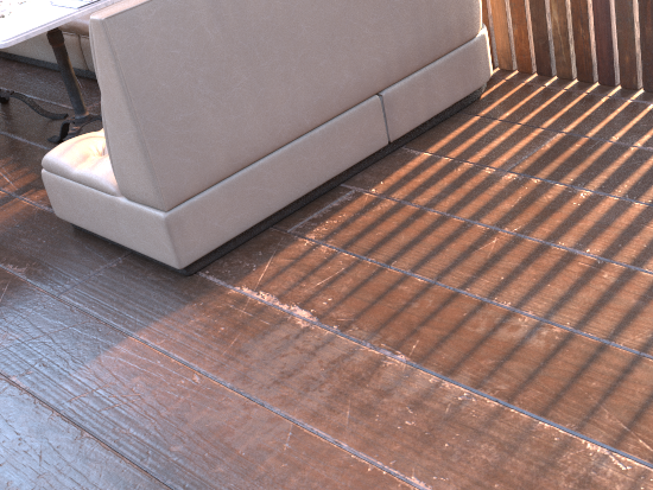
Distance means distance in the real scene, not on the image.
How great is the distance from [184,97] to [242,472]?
46.7 inches

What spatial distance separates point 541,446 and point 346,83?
162cm

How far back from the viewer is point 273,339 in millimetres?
2897

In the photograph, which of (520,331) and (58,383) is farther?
(58,383)

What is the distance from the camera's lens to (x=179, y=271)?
10.9ft

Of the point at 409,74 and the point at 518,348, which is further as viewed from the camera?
the point at 409,74

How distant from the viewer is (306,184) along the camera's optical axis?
11.5 feet

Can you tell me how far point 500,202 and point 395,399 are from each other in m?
0.99

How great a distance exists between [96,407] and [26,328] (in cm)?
56

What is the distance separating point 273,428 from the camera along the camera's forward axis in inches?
101

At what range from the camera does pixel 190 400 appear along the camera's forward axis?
2.73 metres

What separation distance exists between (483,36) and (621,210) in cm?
115

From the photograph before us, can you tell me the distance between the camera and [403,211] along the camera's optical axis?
11.1 feet

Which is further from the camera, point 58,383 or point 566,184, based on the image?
point 566,184

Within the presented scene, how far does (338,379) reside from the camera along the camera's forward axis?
2.68 m

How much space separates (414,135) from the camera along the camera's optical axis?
3854mm

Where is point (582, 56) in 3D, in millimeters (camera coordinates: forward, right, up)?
(3949, 971, 716)

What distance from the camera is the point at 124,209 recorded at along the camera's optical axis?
3.32 m

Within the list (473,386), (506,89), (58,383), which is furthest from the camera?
(506,89)

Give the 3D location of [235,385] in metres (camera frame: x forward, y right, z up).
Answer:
(2.75, -0.24, -0.36)

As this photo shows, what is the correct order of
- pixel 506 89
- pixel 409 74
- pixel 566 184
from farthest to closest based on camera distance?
pixel 506 89, pixel 409 74, pixel 566 184

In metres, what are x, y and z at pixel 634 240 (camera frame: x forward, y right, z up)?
(2.96, 0.88, 0.01)

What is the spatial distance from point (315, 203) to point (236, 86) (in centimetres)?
54
